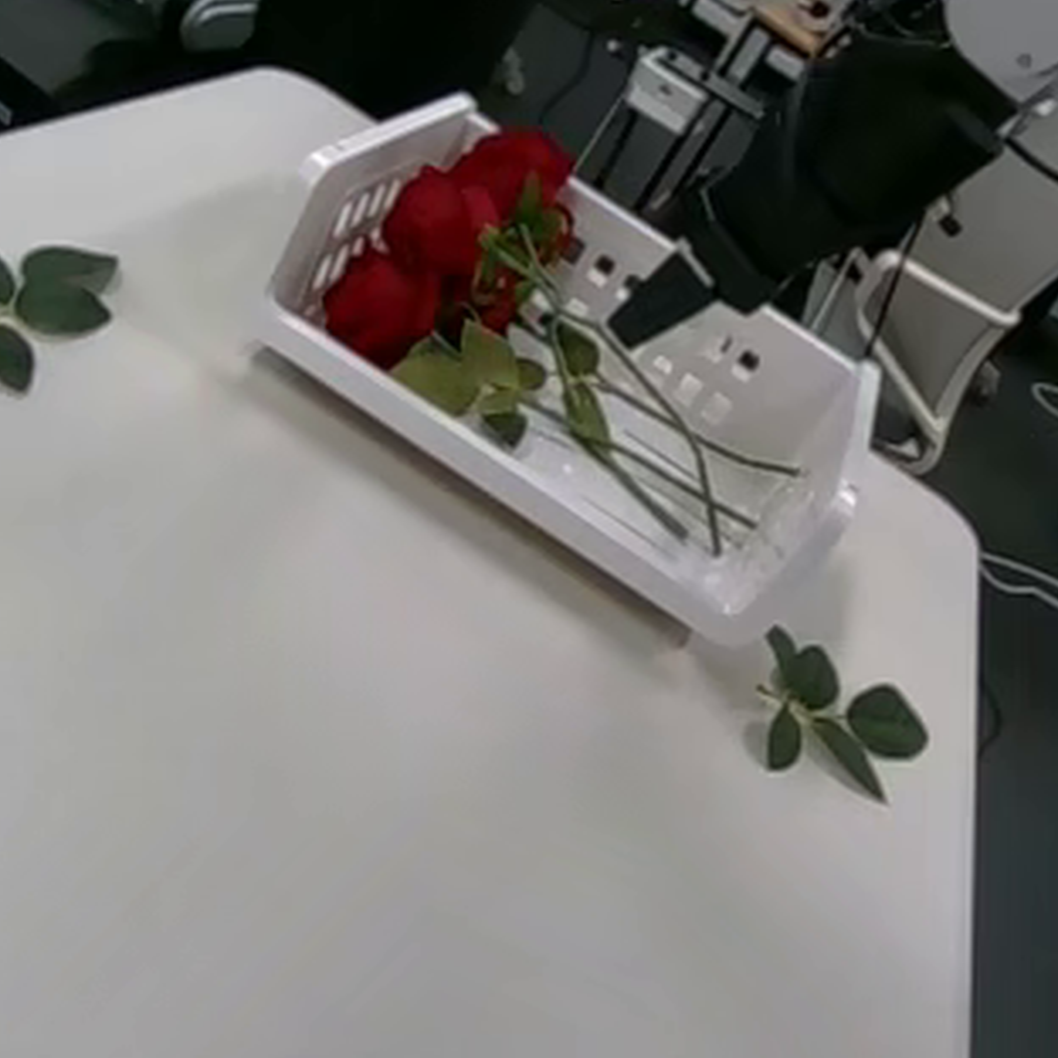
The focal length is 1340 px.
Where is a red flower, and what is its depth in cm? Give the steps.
Pixel: (503, 167)
Opposite edges: (483, 141), (555, 198)
Apparent size = √((555 - 483)² + (198 - 141)²) = 92 px
Real size ≈ 6.0 cm
Depth = focal length · real size / apparent size = 1340 · 6.0 / 92 = 87.4 cm
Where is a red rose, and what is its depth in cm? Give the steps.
Pixel: (378, 310)
Opposite edges: (344, 279), (426, 334)
Apparent size = √((426 - 344)² + (334 - 279)²) = 99 px
Real size ≈ 5.9 cm
Depth = focal length · real size / apparent size = 1340 · 5.9 / 99 = 79.9 cm
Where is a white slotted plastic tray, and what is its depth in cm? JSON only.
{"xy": [764, 388], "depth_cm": 96.0}
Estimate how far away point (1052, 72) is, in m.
0.554
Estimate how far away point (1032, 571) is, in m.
2.985
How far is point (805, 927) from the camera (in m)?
0.631
